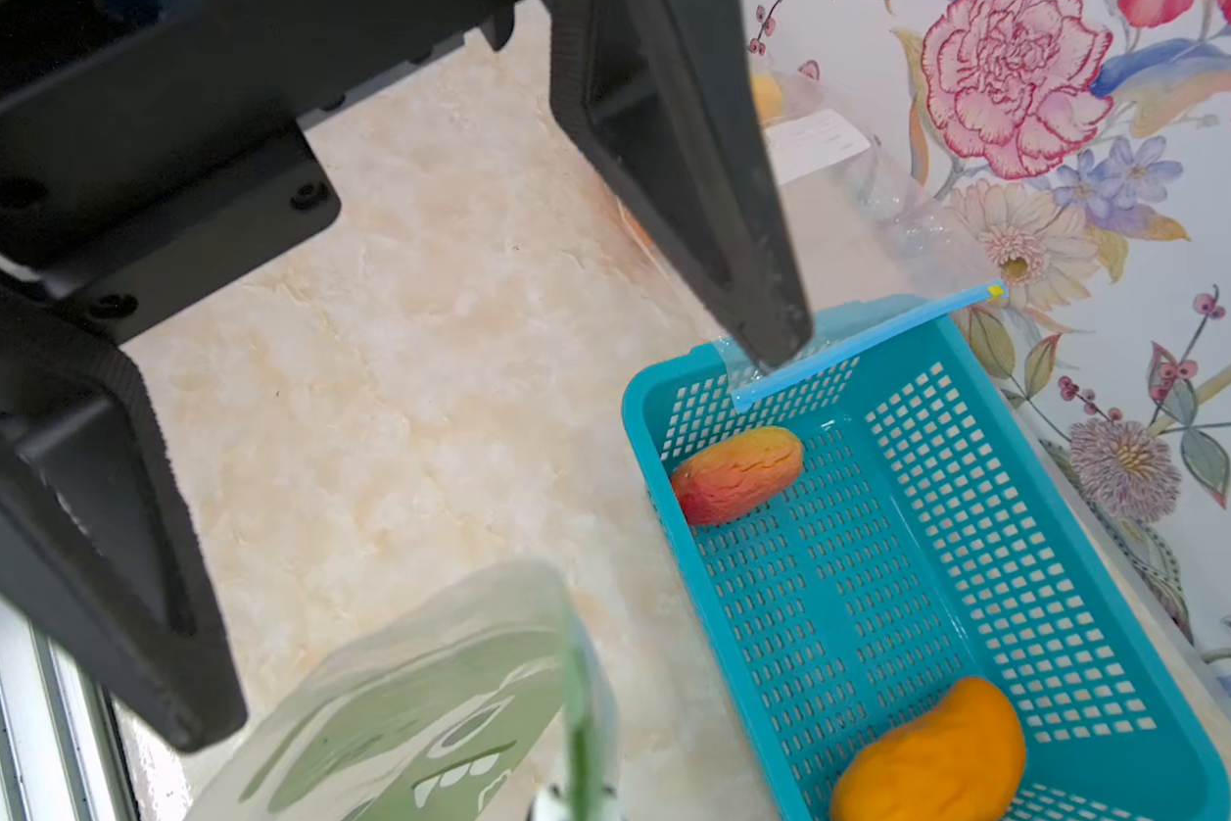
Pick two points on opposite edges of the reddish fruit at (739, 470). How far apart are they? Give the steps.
Actual size ≈ 5.0 cm
Edge pixels: (726, 440), (756, 508)
Size in pixels = √((756 − 726)² + (508 − 440)²) = 74 px
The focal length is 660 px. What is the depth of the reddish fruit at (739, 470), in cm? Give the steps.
Depth = focal length × actual size ÷ size in pixels = 660 × 5.0 ÷ 74 = 44.6 cm
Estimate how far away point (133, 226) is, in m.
0.110
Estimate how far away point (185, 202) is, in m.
0.111
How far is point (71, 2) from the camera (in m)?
0.084
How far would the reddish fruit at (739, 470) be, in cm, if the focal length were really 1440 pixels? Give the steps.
Depth = focal length × actual size ÷ size in pixels = 1440 × 5.0 ÷ 74 = 97.3 cm
